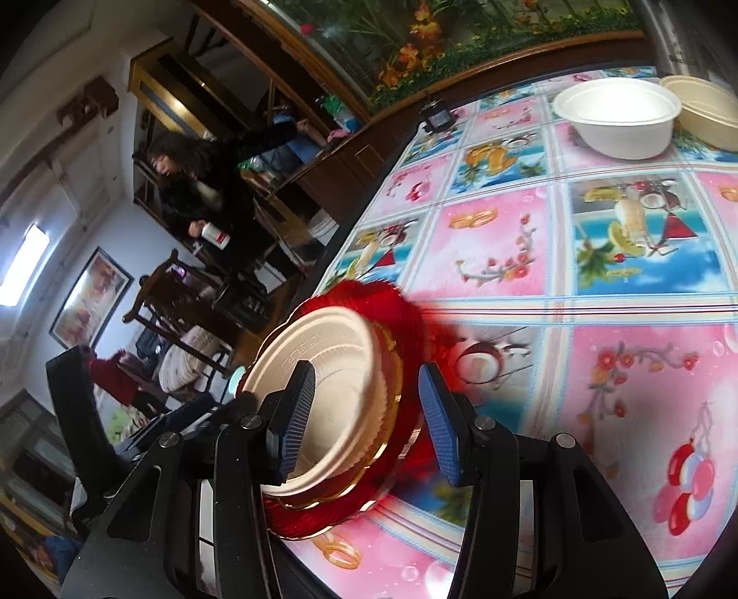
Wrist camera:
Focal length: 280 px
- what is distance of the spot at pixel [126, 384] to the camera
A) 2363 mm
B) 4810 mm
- A
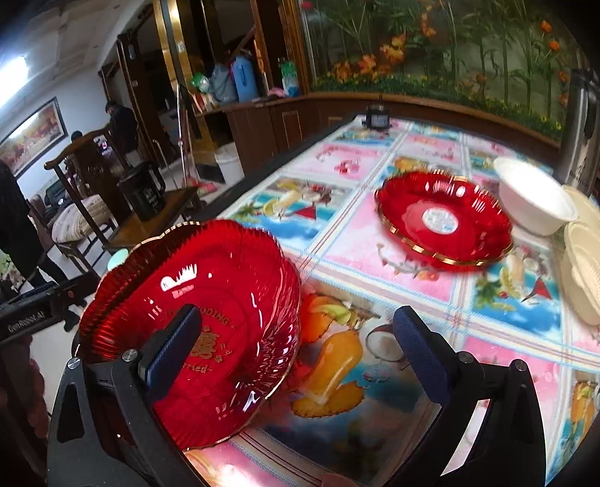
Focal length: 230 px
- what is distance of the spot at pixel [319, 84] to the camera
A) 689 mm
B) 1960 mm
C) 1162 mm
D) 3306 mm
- C
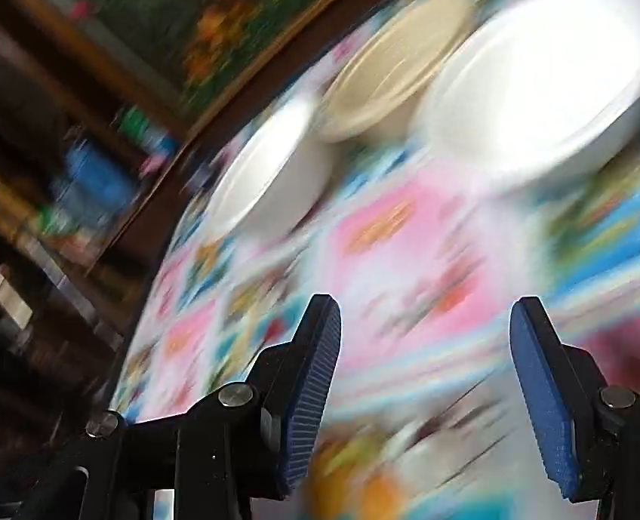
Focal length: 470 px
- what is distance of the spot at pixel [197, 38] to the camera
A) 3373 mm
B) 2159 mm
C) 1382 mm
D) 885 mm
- C
